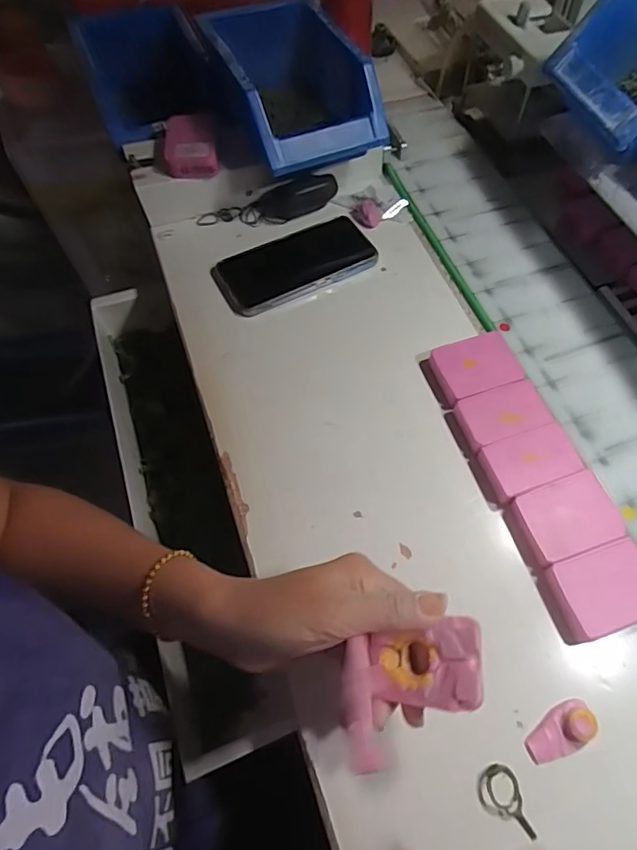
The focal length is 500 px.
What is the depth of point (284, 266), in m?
0.476
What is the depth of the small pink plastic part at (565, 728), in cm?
31.1
